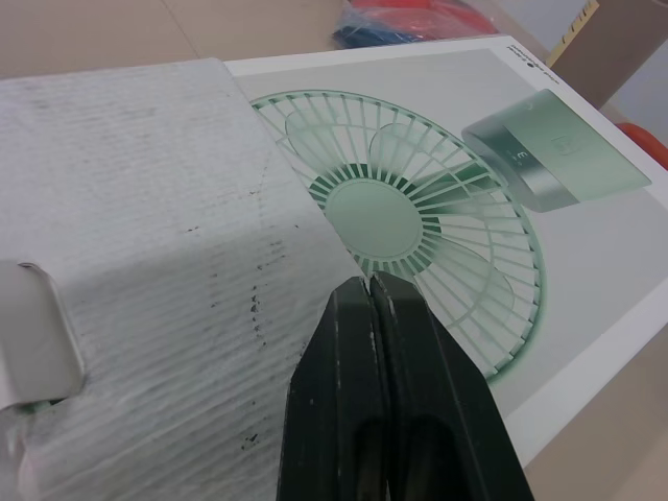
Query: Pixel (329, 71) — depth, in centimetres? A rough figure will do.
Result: 16 centimetres.
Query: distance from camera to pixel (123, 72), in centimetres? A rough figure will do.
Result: 13 centimetres.
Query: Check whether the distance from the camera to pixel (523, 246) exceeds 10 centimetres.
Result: Yes.
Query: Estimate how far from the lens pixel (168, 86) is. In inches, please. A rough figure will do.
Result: 5 inches.
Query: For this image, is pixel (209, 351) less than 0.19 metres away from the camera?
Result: Yes.
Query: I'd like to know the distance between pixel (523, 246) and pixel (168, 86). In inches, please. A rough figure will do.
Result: 5 inches.
